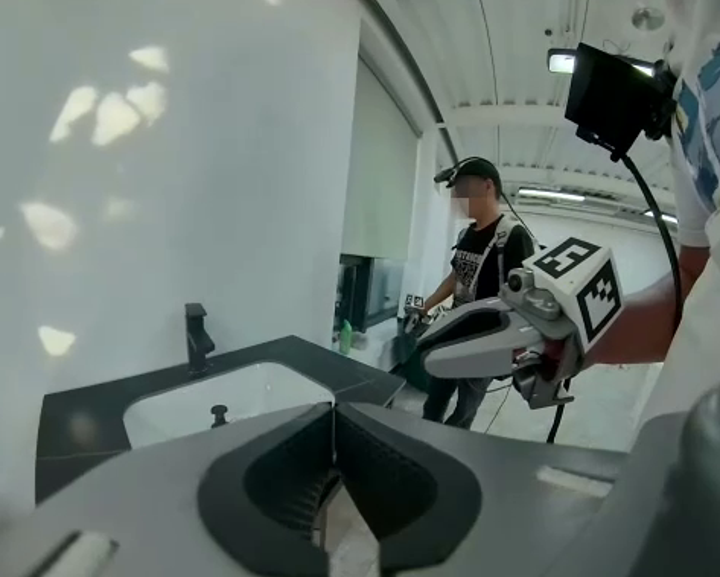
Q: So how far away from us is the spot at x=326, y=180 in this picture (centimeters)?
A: 87.9 centimeters.
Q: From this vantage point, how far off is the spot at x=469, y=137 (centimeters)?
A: 260.9 centimeters.
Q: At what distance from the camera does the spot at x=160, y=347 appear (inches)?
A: 17.9 inches.
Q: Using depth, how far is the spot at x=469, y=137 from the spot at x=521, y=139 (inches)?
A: 25.9 inches.
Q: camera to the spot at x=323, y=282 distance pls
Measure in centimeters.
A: 97.0 centimeters.
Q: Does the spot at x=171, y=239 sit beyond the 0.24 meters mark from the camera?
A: Yep.
